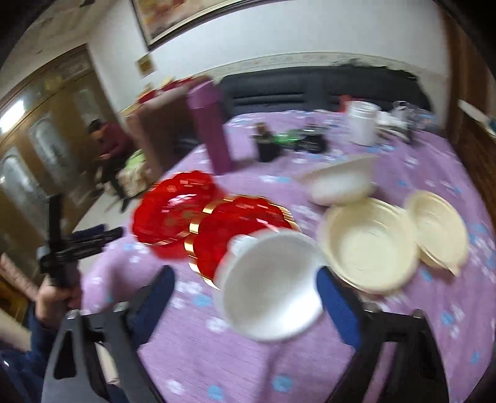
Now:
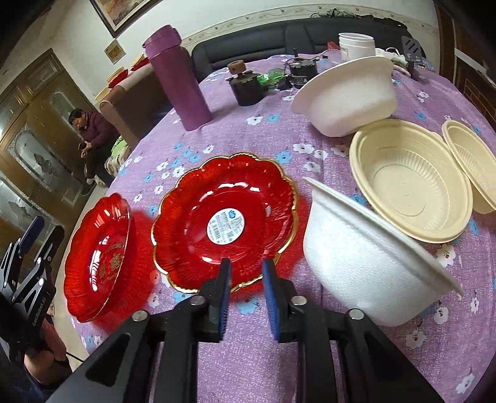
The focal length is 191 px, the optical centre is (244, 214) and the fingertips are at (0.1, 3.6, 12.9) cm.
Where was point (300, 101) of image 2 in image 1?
[303, 179]
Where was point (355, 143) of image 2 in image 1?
[333, 218]
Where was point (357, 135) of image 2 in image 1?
[337, 211]
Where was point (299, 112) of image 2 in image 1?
[302, 184]
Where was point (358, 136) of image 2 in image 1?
[338, 213]
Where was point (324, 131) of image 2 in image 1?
[317, 202]
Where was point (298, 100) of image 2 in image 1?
[302, 178]
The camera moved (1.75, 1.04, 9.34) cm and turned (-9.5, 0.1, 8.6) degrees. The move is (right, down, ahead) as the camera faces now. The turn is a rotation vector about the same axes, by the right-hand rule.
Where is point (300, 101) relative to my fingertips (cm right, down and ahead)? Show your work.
In image 1: (303, 179)
Lens distortion: too large to triangulate
Estimated depth ≈ 16.8 cm
Right of the camera ≈ 5.8 cm
Down from the camera ≈ -11.7 cm
Offset = (right, down, depth) - fingertips = (5.8, -11.7, 16.8) - (0.1, 3.6, 12.9) = (5.7, -15.3, 3.9) cm
Would closing now pinch that exact spot? no
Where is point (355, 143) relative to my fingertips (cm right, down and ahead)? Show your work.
In image 1: (333, 218)
Lens distortion: too large to triangulate
Estimated depth ≈ 14.9 cm
Right of the camera ≈ 10.4 cm
Down from the camera ≈ -6.7 cm
Offset = (right, down, depth) - fingertips = (10.4, -6.7, 14.9) - (0.1, 3.6, 12.9) = (10.3, -10.3, 2.0) cm
Would closing now pinch that exact spot? no
